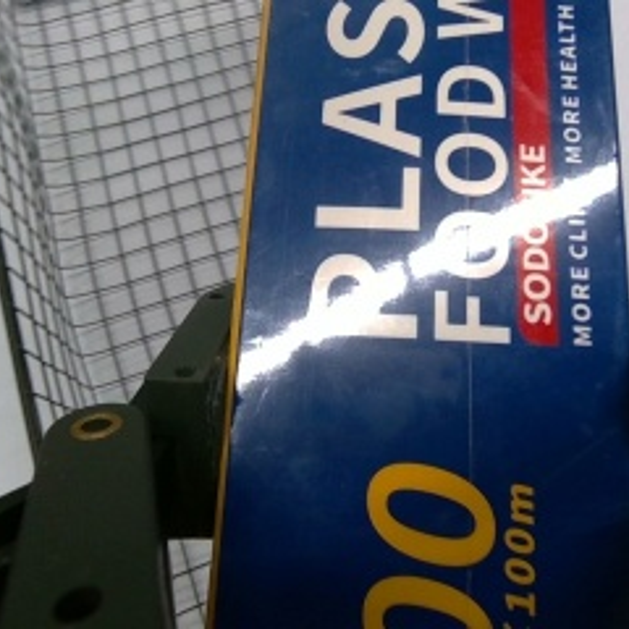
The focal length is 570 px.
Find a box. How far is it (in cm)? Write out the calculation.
Location: (431, 494)
Endpoints: (237, 314), (627, 314)
Apparent size = 627 - 237 = 390 px
True size ≈ 5.2 cm
Distance from the camera = focal length · true size / apparent size = 570 · 5.2 / 390 = 7.6 cm
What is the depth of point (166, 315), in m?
0.248
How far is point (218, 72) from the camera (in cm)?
28.3
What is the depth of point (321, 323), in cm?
7.6
